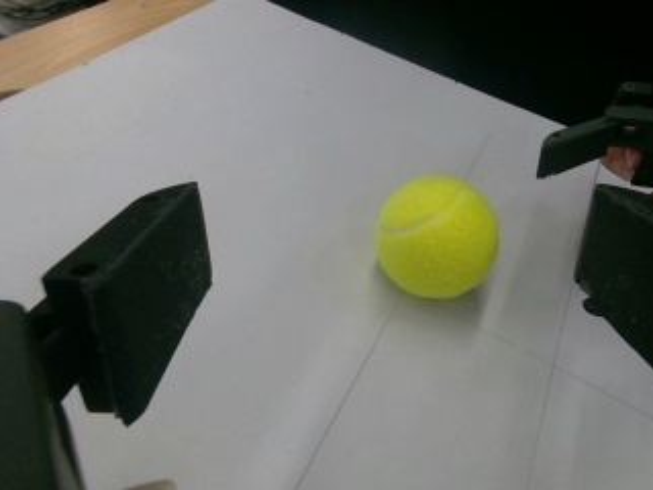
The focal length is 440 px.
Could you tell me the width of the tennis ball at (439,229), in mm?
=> ~63 millimetres
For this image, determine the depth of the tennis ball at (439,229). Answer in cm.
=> ~21.5 centimetres
